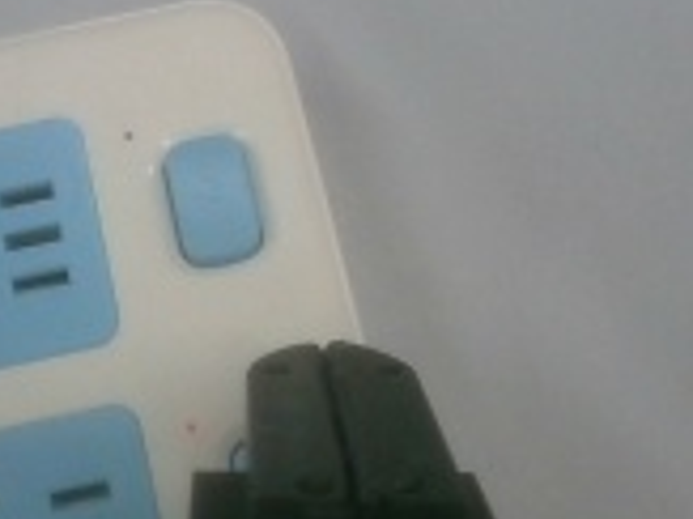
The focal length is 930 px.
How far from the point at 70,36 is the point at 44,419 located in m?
0.056

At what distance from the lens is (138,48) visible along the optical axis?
0.133 meters

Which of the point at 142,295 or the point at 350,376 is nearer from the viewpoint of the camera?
the point at 350,376

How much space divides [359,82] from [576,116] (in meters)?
0.038

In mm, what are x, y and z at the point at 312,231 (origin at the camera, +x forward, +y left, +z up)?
(127, 5, 4)

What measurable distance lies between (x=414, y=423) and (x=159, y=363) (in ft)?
0.149

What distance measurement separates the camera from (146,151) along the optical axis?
12.8 centimetres

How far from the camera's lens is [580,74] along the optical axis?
0.565 feet

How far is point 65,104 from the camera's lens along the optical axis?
0.424 ft

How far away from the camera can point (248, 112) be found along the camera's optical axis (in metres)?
0.131

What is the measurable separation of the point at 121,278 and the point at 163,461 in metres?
0.025

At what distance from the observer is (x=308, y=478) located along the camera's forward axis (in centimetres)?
7.6

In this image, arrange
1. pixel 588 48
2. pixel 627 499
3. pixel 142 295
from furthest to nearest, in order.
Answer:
pixel 588 48
pixel 627 499
pixel 142 295

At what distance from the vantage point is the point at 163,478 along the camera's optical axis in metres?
0.114

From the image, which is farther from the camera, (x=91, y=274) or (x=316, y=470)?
(x=91, y=274)

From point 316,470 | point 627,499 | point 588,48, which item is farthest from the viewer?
point 588,48

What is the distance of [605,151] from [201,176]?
7.7 cm

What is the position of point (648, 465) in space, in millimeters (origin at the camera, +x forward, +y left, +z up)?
(152, -48, -33)

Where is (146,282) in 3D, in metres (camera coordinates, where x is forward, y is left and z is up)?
(0.122, 0.027, -0.003)

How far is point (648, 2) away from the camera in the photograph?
178 mm

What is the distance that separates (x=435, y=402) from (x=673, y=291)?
1.77 inches

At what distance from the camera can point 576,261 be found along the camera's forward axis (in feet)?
0.530

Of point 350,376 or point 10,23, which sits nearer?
point 350,376
